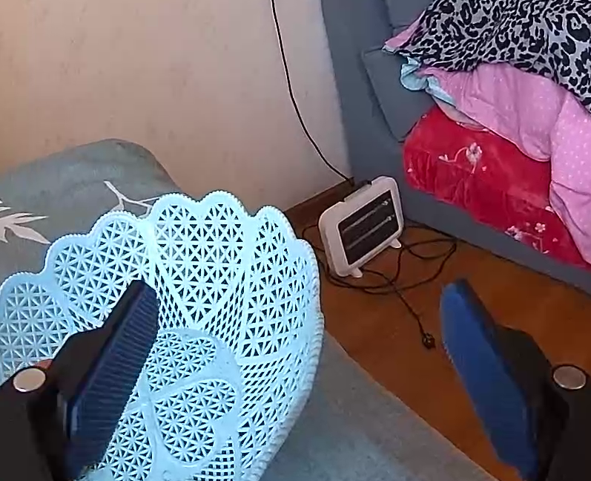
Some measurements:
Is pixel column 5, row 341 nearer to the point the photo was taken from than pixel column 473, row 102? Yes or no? yes
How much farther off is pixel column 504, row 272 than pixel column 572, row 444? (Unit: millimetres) The gap is 1211 millimeters.
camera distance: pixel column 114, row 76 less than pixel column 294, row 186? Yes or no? yes
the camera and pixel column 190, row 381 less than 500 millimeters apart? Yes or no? yes
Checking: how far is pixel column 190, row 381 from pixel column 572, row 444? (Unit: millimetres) Estimated: 196 millimeters.
